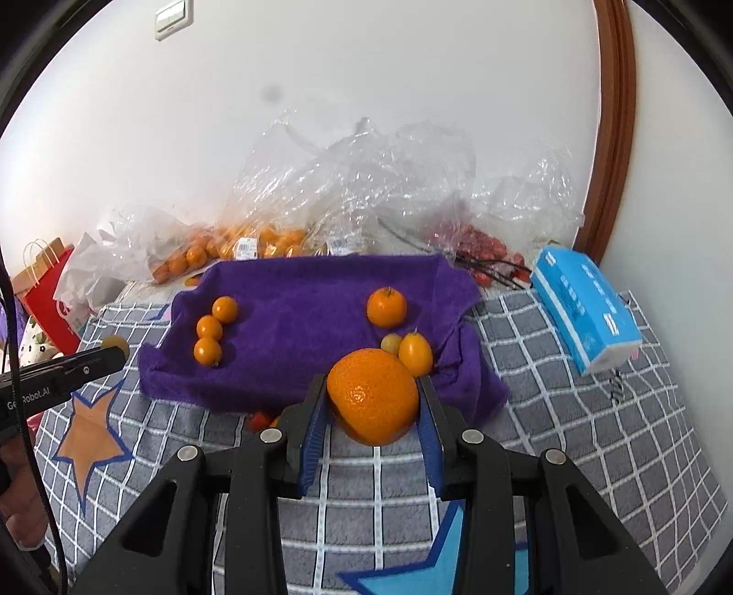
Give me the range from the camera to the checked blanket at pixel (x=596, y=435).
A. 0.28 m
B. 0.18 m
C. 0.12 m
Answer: B. 0.18 m
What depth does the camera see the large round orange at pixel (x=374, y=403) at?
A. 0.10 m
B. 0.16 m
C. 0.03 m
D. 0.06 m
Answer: A. 0.10 m
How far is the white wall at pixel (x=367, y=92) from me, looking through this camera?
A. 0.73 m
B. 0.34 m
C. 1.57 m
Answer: B. 0.34 m
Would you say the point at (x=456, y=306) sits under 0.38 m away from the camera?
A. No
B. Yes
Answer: B. Yes
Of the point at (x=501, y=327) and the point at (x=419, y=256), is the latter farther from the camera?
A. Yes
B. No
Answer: A. Yes
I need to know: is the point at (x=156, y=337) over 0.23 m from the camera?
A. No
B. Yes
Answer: B. Yes
